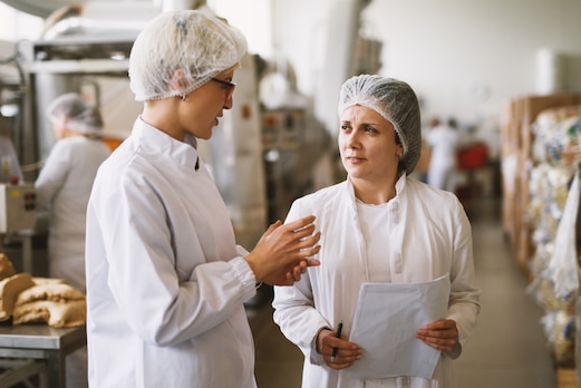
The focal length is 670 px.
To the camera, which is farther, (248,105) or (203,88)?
(248,105)

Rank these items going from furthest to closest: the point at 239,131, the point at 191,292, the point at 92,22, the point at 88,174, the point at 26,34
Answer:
the point at 26,34 > the point at 239,131 > the point at 92,22 > the point at 88,174 > the point at 191,292

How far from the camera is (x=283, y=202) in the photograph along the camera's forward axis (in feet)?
18.0

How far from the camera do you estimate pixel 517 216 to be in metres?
6.53

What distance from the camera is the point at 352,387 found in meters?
1.64

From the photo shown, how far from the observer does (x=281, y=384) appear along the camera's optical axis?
2.40m

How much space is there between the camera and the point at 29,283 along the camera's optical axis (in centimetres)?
240

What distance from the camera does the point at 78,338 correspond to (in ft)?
7.08

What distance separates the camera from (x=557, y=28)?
1331cm

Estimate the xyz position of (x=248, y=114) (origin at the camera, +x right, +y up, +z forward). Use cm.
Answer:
(-31, 58, 489)

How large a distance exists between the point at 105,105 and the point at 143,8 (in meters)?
1.20

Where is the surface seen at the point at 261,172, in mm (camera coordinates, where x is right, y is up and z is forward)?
(-221, 166, 5128)

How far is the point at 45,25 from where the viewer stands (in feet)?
13.2

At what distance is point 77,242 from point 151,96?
2099 mm

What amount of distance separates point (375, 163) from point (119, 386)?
2.60 ft

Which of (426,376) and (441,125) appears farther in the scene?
(441,125)

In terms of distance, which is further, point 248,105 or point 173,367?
point 248,105

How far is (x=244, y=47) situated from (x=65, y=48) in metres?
2.64

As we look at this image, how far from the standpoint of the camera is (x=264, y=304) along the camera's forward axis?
370cm

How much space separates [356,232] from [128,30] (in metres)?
2.65

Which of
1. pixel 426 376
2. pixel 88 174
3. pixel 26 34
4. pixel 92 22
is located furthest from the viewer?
pixel 26 34

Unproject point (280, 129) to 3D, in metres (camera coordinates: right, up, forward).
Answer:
(-0.08, 0.54, 5.67)

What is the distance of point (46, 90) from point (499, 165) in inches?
411
